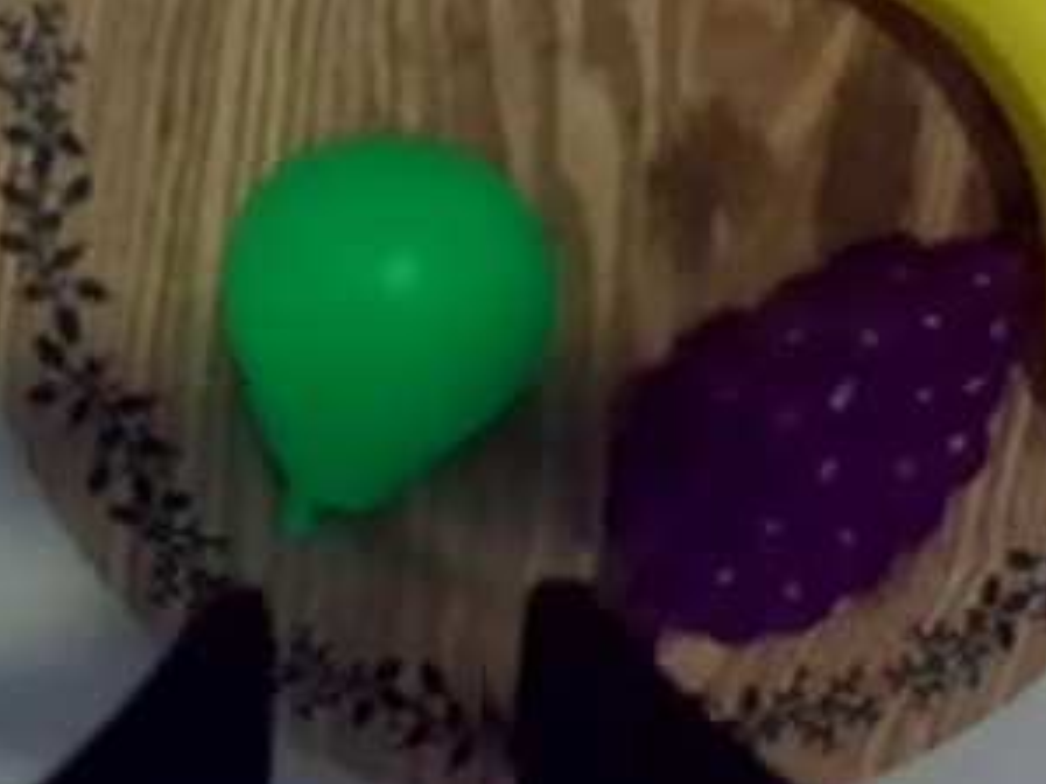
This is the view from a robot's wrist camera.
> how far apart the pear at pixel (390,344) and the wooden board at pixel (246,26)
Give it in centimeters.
9.9cm
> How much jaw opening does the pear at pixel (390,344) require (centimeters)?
6.9cm
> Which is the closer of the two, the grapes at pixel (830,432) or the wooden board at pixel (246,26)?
the grapes
